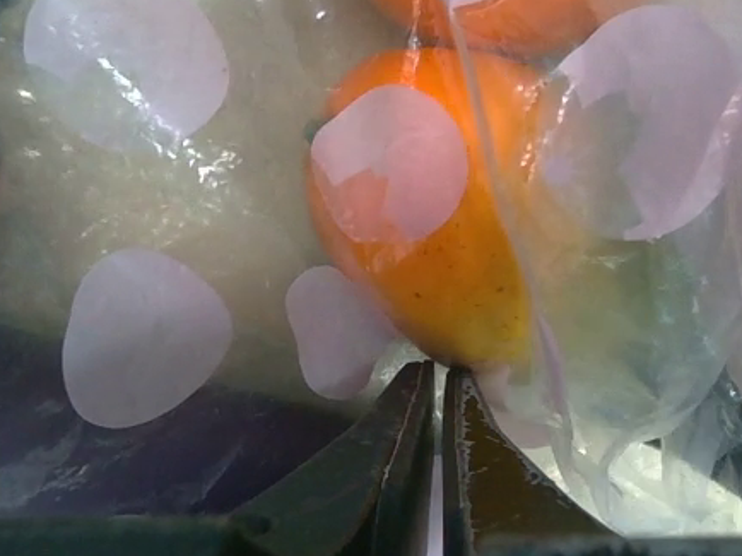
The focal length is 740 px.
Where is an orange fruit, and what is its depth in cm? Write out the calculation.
Position in the image: (438, 271)
Edge pixels: (415, 342), (426, 48)
Size in pixels = √((426 − 415)² + (342 − 48)²) = 294 px
Actual size ≈ 5.1 cm
Depth = focal length × actual size ÷ size in pixels = 740 × 5.1 ÷ 294 = 12.8 cm
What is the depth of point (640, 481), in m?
0.14
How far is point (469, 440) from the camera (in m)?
0.10
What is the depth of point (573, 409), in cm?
12.8
